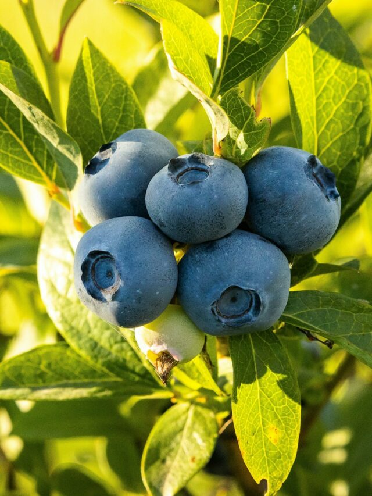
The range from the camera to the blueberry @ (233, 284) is 112 millimeters.
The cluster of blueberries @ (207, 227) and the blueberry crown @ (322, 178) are 18 millimeters apart.
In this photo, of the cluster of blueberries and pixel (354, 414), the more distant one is pixel (354, 414).
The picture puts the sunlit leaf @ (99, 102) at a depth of 137 millimeters.
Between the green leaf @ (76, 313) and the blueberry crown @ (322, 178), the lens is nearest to the blueberry crown.
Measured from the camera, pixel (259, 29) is 120 millimeters away.
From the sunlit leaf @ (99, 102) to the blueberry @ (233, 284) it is 43 millimeters.
